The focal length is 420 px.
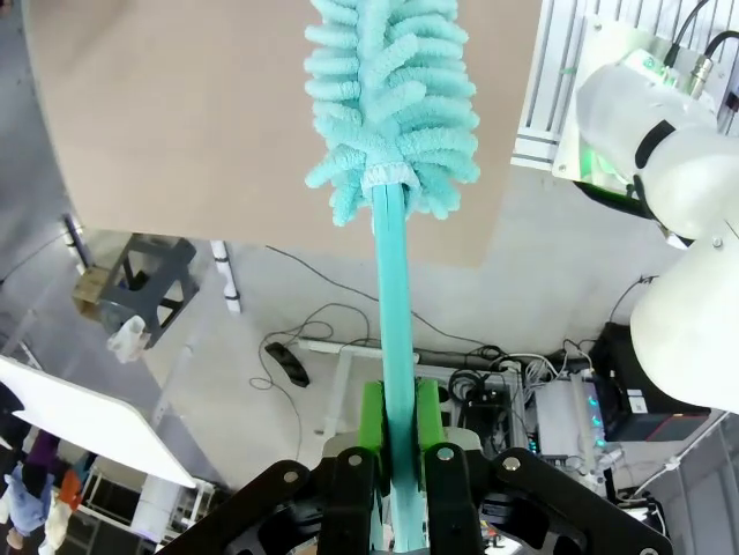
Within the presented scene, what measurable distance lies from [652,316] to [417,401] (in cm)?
23.6

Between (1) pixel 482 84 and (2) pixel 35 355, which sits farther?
(2) pixel 35 355

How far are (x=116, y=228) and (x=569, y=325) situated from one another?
1.74 meters

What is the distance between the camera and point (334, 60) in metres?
0.12

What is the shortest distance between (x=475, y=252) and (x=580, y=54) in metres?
0.29

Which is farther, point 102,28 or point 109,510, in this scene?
point 109,510

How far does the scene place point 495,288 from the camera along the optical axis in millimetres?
1634

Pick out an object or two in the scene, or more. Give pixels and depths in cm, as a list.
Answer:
- teal duster (392, 104): 11.7 cm

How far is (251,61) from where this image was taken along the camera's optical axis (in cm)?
36.7

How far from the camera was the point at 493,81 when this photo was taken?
0.36 metres

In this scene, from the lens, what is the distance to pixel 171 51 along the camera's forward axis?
0.36 metres

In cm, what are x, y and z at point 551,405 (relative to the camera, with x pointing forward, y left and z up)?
(179.2, -82.8, -56.2)

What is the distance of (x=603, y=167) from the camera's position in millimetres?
508

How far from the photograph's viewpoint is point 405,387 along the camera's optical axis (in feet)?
0.41

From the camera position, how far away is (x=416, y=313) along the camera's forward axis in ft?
5.86

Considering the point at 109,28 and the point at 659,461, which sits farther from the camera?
the point at 659,461

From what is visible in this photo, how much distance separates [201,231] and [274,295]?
53.62 inches

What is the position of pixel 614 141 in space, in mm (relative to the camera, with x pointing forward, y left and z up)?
(398, -269, 160)
